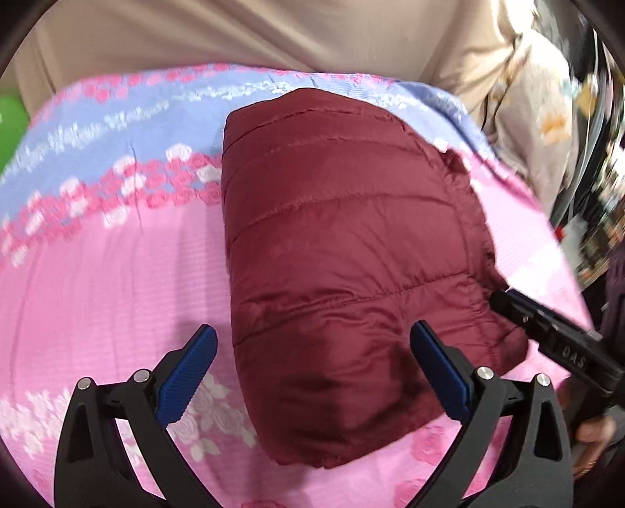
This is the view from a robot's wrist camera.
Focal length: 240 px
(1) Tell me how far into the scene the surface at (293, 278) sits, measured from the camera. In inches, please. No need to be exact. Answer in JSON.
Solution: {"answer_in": 5}
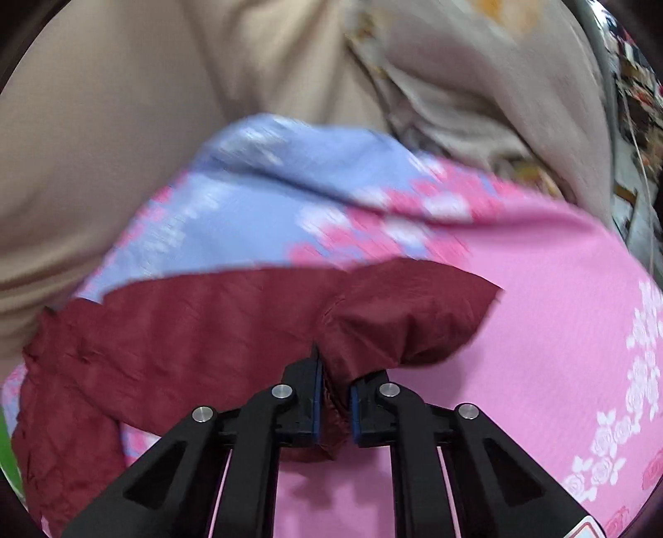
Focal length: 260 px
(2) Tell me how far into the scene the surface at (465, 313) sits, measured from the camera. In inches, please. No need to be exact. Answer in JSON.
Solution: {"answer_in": 4}
